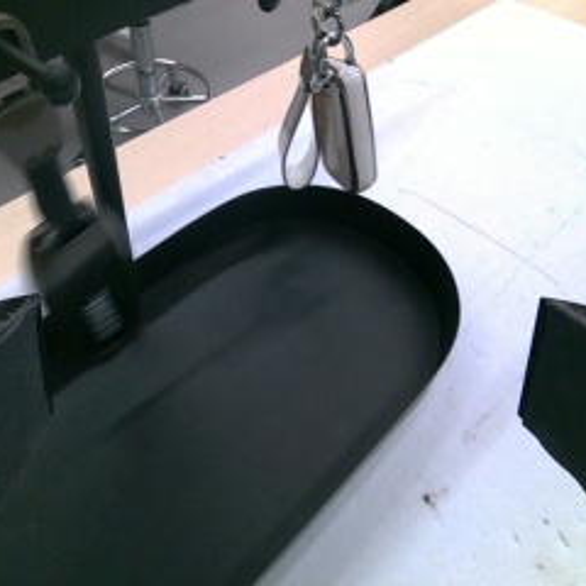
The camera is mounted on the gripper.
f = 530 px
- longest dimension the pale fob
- 0.059 m.
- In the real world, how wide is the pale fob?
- 0.024 m.
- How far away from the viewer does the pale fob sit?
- 0.232 m.
